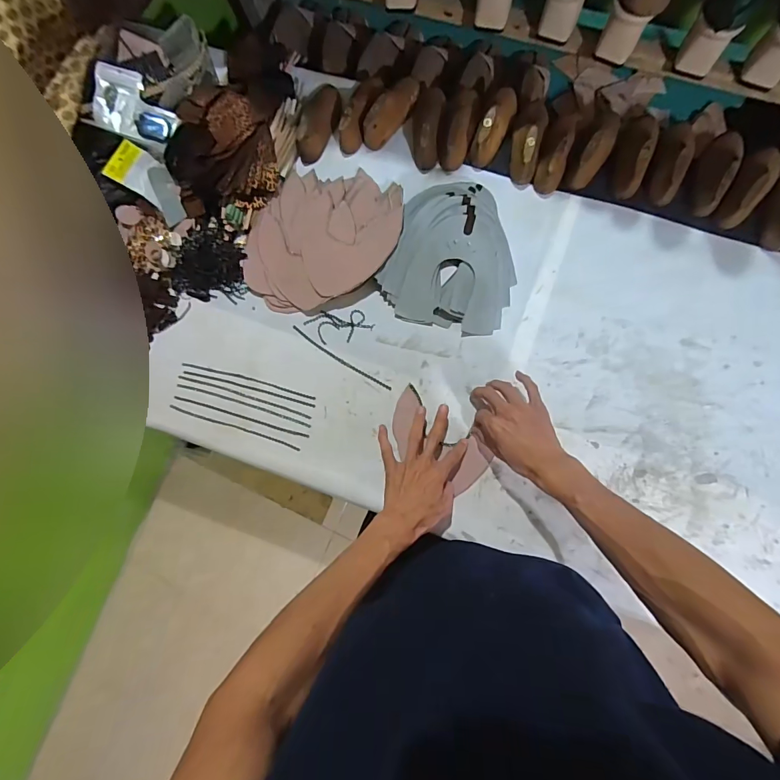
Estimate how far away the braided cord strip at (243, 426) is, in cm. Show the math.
Edges: (175, 396), (306, 439)
Actual size ≈ 22.4 cm
Size in pixels = √((306 - 175)² + (439 - 396)²) = 138 px
Focal length ≈ 410 px
Depth = focal length × actual size / size in pixels = 410 × 22.4 / 138 = 66.6 cm
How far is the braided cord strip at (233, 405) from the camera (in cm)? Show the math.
Edges: (176, 385), (311, 424)
Actual size ≈ 23.3 cm
Size in pixels = √((311 - 176)² + (424 - 385)²) = 141 px
Depth = focal length × actual size / size in pixels = 410 × 23.3 / 141 = 67.8 cm
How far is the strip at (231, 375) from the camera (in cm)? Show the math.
Edges: (181, 374), (314, 396)
Actual size ≈ 22.5 cm
Size in pixels = √((314 - 181)² + (396 - 374)²) = 135 px
Depth = focal length × actual size / size in pixels = 410 × 22.5 / 135 = 68.3 cm
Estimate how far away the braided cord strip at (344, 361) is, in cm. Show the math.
Edges: (293, 328), (389, 390)
Actual size ≈ 18.6 cm
Size in pixels = √((389 - 293)² + (390 - 328)²) = 114 px
Depth = focal length × actual size / size in pixels = 410 × 18.6 / 114 = 66.9 cm
